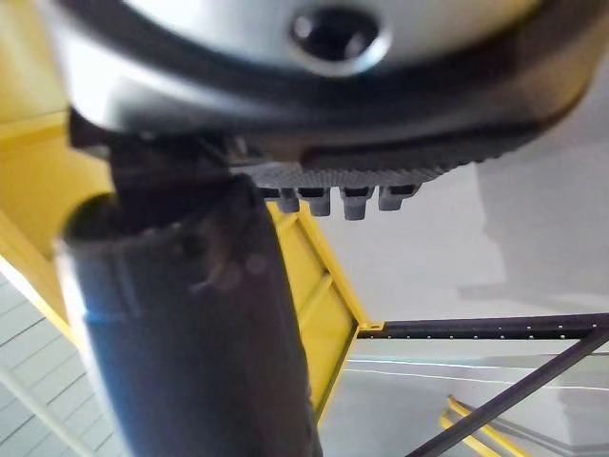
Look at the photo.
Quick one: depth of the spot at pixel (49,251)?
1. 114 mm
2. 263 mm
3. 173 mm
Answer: 3
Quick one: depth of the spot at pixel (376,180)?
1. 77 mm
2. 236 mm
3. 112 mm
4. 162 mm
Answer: 1
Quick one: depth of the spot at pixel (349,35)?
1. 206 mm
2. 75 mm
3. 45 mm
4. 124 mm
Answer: 3
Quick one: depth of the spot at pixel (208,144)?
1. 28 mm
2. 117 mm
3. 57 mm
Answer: 3
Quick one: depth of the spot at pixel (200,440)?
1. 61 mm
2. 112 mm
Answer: 1
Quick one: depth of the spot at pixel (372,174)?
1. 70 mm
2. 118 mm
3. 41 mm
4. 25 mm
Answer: 1
